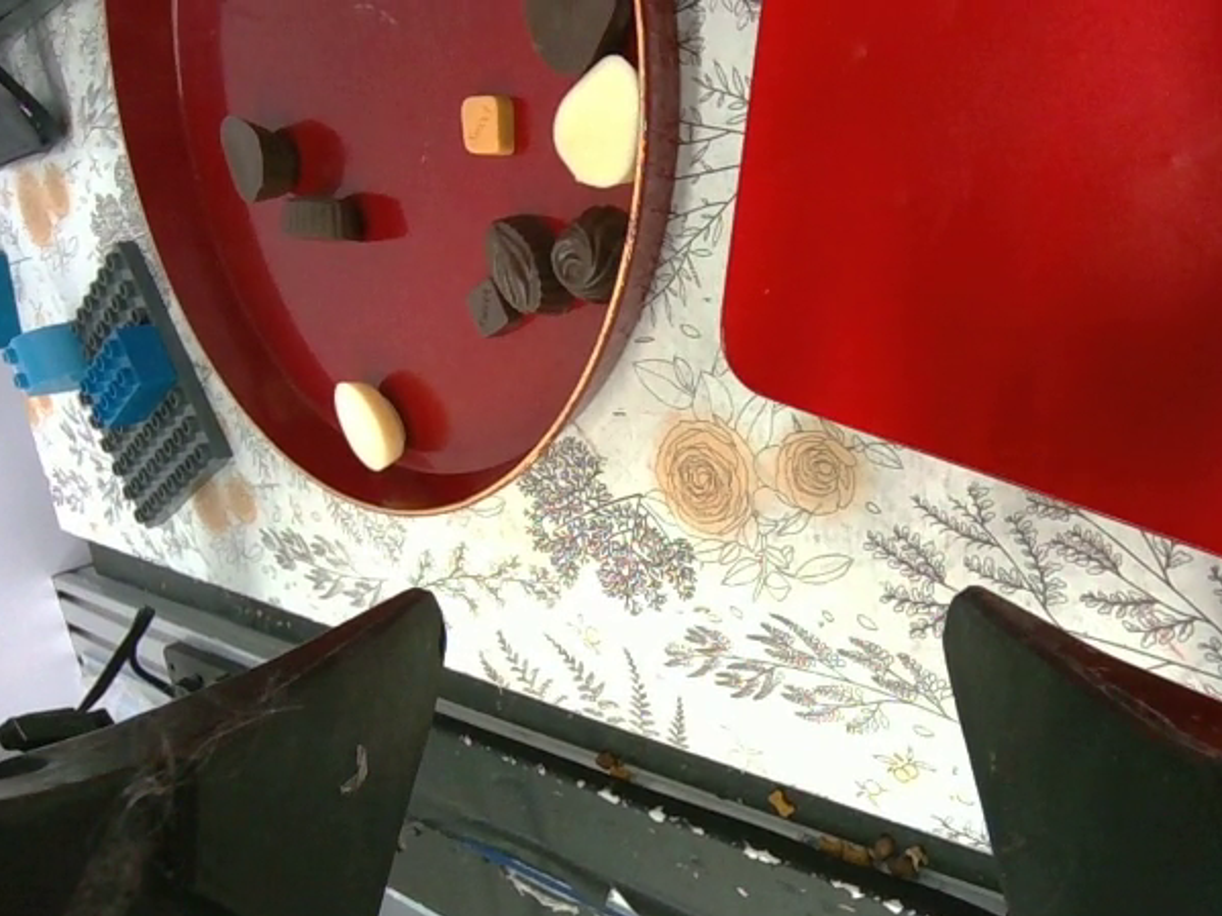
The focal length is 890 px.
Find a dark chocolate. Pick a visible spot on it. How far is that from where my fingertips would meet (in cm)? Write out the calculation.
Where the fingertips would meet: pixel (693, 608), depth ≈ 14.9 cm
Dark chocolate: pixel (590, 243), depth ≈ 26.5 cm
Ahead = object depth - fingertip depth = 26.5 - 14.9 = 11.6 cm
Right of the fingertips ≈ -3.1 cm
Down from the fingertips ≈ -9.5 cm
Straight-line distance = sqrt(ahead^2 + right^2 + down^2) = sqrt(11.6^2 + (-3.1)^2 + (-9.5)^2) = 15.3 cm
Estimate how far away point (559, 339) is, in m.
0.304
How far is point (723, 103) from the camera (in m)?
0.247
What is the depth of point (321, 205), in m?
0.332
